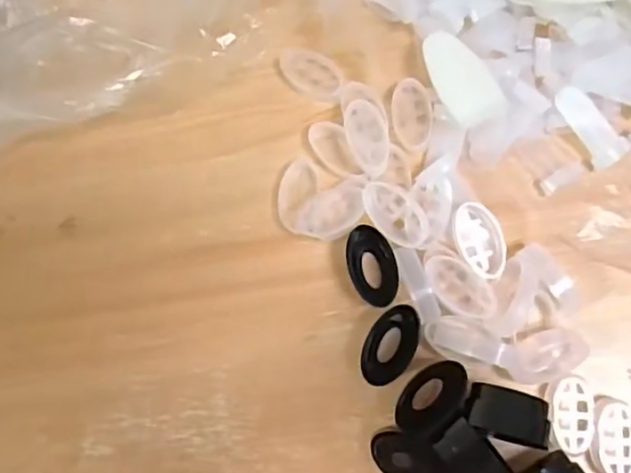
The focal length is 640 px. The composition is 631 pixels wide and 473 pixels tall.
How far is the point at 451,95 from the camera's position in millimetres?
271

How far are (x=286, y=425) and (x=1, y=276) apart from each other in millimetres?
149

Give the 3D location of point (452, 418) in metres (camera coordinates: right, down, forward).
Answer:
(0.054, 0.072, 0.253)

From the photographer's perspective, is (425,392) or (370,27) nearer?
(425,392)

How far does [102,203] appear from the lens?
0.971ft

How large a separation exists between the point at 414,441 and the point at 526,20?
18.6 centimetres

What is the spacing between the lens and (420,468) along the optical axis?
0.825 ft

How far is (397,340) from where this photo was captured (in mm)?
274

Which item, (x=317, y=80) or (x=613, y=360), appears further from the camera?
(x=317, y=80)

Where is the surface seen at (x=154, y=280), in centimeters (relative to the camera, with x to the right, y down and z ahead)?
(-7.3, 2.0, 29.1)

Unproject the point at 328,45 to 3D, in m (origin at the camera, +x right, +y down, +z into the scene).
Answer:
(0.006, -0.090, 0.300)

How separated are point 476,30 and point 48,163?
20.6 cm

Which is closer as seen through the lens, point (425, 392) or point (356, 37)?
point (425, 392)

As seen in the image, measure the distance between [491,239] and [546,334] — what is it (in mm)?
45

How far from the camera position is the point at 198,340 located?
0.934 ft

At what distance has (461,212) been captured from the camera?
10.86 inches

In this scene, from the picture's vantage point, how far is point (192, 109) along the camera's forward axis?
299mm

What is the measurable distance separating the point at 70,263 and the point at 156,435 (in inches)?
3.44

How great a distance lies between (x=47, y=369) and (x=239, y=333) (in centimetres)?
8.9

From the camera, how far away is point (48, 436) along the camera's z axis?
0.281 meters

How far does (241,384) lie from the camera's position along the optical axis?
0.277 m
